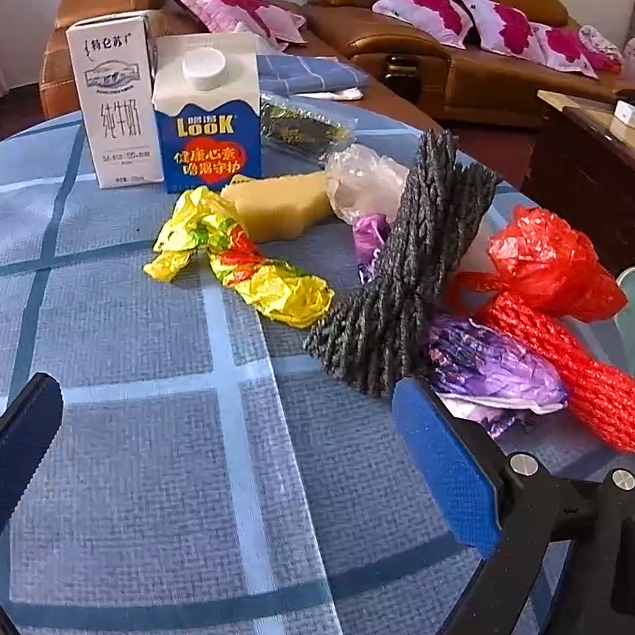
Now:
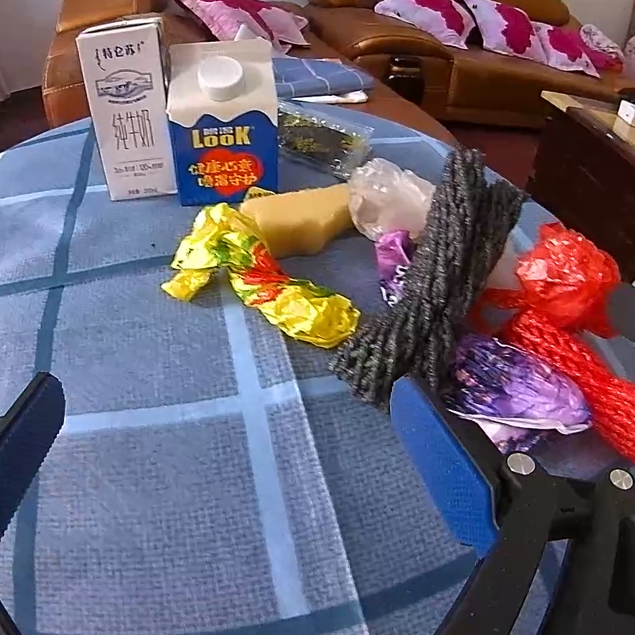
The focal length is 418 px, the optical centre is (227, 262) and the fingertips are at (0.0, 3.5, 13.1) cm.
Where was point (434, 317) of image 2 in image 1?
[405, 295]
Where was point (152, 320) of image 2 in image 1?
[133, 301]
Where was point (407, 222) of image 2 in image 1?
[384, 206]
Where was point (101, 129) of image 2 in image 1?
[90, 118]
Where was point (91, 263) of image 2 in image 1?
[77, 247]
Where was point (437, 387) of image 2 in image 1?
[410, 366]
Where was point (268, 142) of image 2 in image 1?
[251, 130]
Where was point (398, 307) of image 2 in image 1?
[370, 286]
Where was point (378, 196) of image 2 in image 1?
[355, 180]
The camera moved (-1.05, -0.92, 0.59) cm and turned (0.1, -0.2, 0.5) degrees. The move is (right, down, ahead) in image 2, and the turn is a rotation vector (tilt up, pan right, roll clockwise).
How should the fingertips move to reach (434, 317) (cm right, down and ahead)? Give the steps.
Match in image 1: (405, 295)
Lens distortion: too large to triangulate
Depth by eye ≈ 15.6 cm
Right of the camera ≈ 8.5 cm
Down from the camera ≈ 2.3 cm
Offset = (right, down, depth) − fingertips = (8.5, 2.3, 15.6) − (0.0, 3.5, 13.1) = (8.5, -1.2, 2.5) cm
Between the fingers? no
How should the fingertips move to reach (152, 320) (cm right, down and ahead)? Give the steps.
Match in image 1: (133, 301)
Lens distortion: small
With the camera's turn undone = (133, 301) rotated by (-0.1, 0.2, -0.5) degrees = (135, 303)
Shift in x = 135 − 152 = -17 px
Pixels from centre = 135 − 227 = -92 px
Depth = (focal length × move right − pixels from centre × move ahead) ÷ shift = (418 × (-1.05) − (-92) × 0.59) ÷ (-17) = (-438.9 − (-54.28)) ÷ (-17) = -384.62 ÷ (-17) = 22.6 cm
Right of the camera = (x − centre x) × depth ÷ focal length = (152 − 227) × 22.6 ÷ 418 = -4.1 cm
Down from the camera = (y − centre y) × depth ÷ focal length = (320 − 262) × 22.6 ÷ 418 = 3.1 cm
Offset = (right, down, depth) − fingertips = (-4.1, 3.1, 22.6) − (0.0, 3.5, 13.1) = (-4.1, -0.4, 9.5) cm
Between the fingers? no
